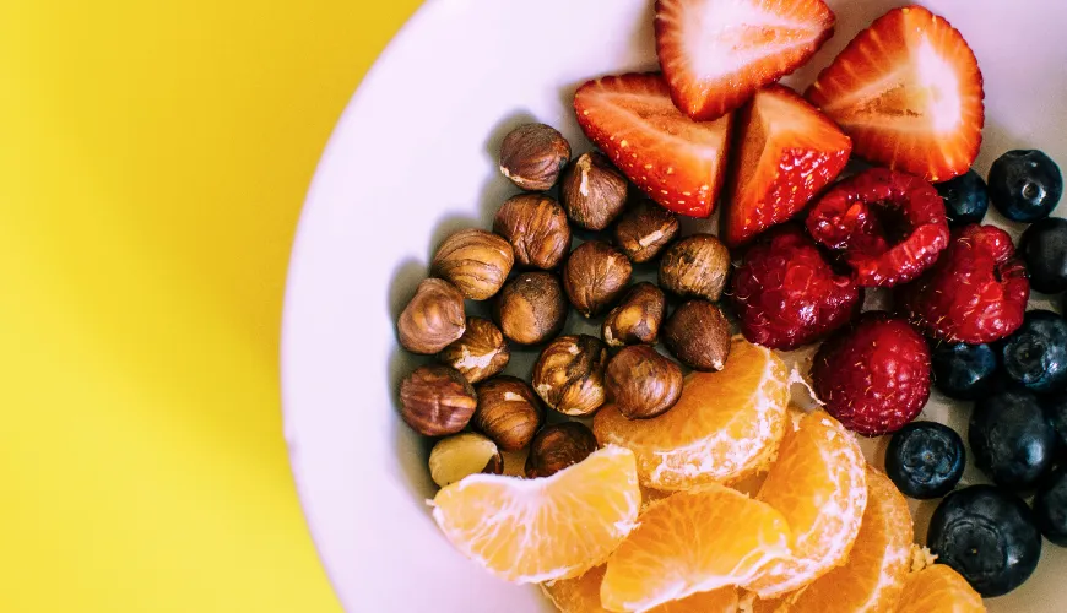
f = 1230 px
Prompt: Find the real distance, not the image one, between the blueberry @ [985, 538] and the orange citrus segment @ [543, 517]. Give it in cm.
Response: 7.9 cm

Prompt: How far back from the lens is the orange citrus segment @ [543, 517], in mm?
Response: It's 205 mm away.

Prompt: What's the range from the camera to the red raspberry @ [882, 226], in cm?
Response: The camera is 22.1 cm from the red raspberry @ [882, 226].

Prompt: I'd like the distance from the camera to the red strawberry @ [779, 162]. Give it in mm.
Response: Roughly 213 mm from the viewpoint.

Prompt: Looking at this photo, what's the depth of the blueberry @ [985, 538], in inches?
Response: Depth: 8.5 in.

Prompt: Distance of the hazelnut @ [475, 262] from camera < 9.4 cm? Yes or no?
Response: No.

